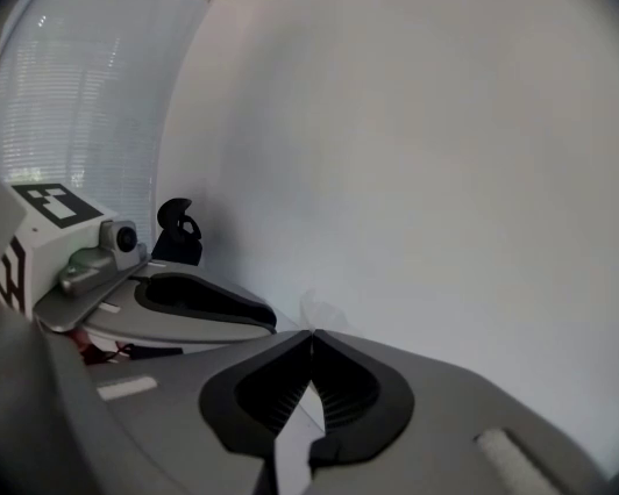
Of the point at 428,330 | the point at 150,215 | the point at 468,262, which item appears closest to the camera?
the point at 468,262

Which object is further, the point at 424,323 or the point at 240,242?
the point at 240,242

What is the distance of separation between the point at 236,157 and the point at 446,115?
75.2 centimetres

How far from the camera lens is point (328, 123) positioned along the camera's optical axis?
1.243 feet

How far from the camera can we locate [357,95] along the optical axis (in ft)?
1.035

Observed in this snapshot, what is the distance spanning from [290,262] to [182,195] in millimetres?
850

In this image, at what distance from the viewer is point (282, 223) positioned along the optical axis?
0.531 m

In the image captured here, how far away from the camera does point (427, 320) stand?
0.290m

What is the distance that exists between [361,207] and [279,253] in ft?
0.988

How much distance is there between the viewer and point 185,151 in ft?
2.645

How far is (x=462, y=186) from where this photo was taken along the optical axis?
0.226m

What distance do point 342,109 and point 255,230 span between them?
1.575 ft

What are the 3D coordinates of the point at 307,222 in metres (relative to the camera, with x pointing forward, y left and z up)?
(0.463, 0.005, 0.067)

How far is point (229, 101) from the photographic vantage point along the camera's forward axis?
2.374ft

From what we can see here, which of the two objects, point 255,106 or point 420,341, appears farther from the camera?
point 255,106

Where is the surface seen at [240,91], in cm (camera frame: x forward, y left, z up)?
(64.9, 34.0, 75.9)

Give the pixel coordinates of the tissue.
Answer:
[317, 306]

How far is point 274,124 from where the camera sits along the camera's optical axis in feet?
1.676
